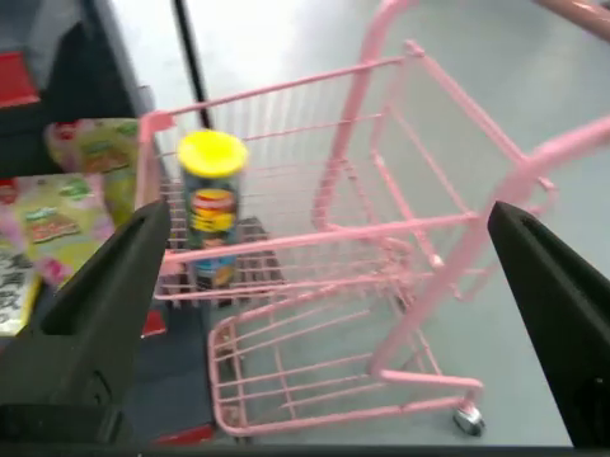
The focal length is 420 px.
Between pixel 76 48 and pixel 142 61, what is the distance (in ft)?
5.380

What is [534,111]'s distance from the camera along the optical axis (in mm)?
2183

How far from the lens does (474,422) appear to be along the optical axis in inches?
41.30

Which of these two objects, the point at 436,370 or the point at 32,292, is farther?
the point at 436,370

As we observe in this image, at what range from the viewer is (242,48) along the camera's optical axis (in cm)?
234.1

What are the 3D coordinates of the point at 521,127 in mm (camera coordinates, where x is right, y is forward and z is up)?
(1074, 2097, 502)

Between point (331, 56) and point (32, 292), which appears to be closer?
point (32, 292)

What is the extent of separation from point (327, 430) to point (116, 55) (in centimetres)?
93.6

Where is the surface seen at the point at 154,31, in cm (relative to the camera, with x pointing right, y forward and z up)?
(-83.0, 226.5, 108.5)

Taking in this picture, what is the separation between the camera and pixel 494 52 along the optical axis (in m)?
2.535

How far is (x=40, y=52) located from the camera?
0.356 m

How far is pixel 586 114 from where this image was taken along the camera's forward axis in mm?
2150

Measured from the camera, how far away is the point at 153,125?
2.048ft

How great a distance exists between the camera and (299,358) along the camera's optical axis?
1.160m

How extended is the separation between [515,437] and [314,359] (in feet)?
1.764

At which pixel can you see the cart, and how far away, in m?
[212, 202], 0.439 m

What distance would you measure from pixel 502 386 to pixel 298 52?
6.391 feet

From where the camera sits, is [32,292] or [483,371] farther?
[483,371]
